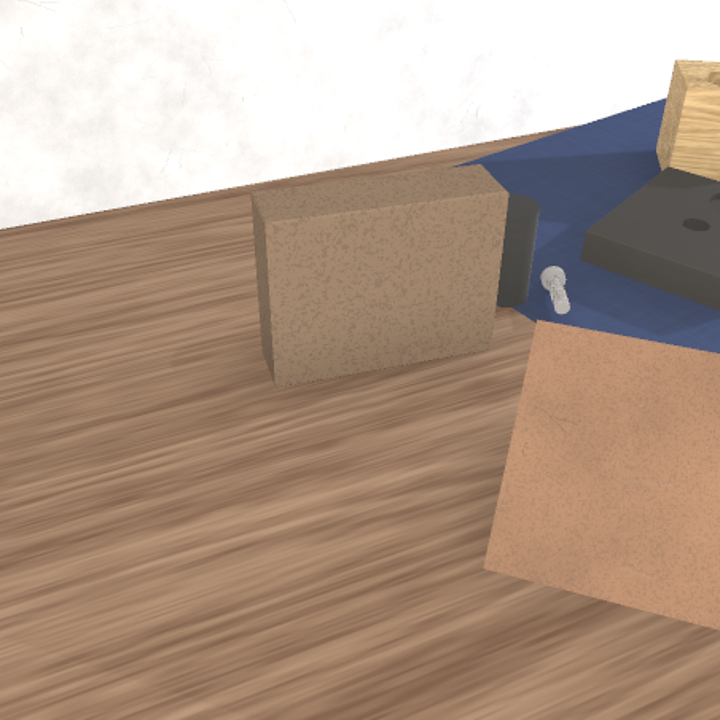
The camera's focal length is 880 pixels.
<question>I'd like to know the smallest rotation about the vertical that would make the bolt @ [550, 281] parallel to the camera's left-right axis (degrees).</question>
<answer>89 deg</answer>
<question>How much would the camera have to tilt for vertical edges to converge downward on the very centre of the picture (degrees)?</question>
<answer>53 deg</answer>
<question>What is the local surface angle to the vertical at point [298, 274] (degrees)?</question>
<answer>0 deg</answer>
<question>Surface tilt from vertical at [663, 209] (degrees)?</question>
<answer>90 deg</answer>
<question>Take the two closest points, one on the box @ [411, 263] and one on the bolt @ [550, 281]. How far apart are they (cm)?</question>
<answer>4.1 centimeters</answer>
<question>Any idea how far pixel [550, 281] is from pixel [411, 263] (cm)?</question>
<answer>10.9 centimeters</answer>
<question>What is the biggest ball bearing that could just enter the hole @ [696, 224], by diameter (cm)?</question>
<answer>1.5 centimeters</answer>
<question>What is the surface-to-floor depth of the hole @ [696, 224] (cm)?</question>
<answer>0.4 centimeters</answer>
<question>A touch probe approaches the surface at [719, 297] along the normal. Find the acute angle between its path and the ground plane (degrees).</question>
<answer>0 deg</answer>
